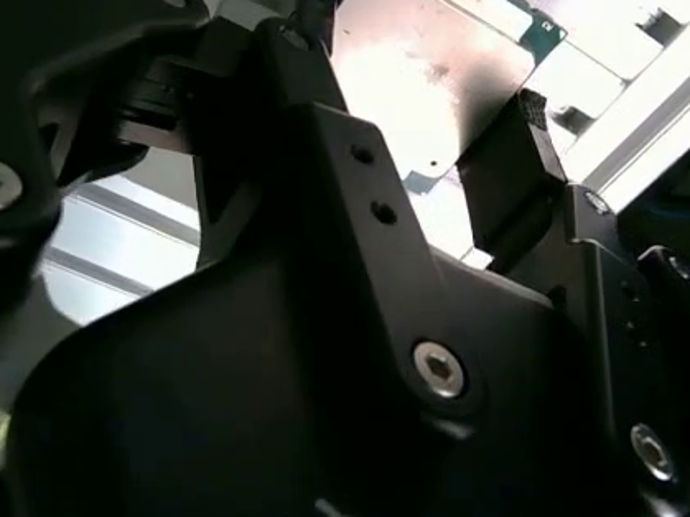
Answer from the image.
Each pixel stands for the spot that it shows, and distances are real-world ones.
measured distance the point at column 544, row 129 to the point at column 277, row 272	88 mm
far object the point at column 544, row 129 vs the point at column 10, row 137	the point at column 544, row 129
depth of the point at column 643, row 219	1236 mm
